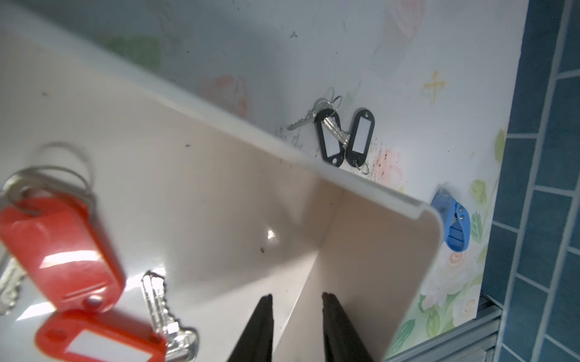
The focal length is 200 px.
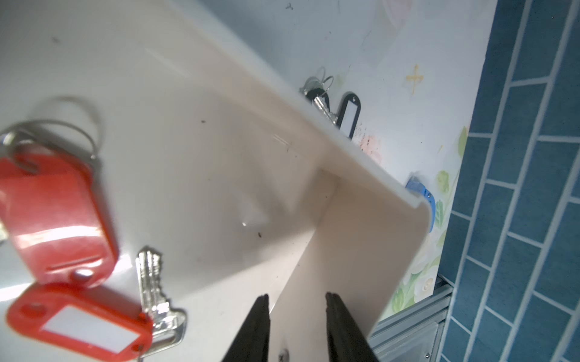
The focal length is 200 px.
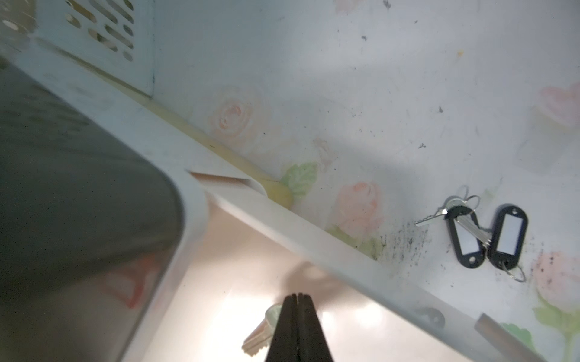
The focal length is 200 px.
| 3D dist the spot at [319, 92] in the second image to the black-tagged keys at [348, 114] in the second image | 3.6 centimetres |
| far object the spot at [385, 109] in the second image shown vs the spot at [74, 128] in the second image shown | the spot at [385, 109] in the second image shown |
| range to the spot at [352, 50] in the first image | 17.1 centimetres |
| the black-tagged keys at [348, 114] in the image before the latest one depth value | 19.2 centimetres |
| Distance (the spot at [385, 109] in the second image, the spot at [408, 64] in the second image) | 4.8 centimetres |
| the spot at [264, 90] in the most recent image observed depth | 20.3 centimetres |
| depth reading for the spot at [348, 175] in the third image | 18.9 centimetres |
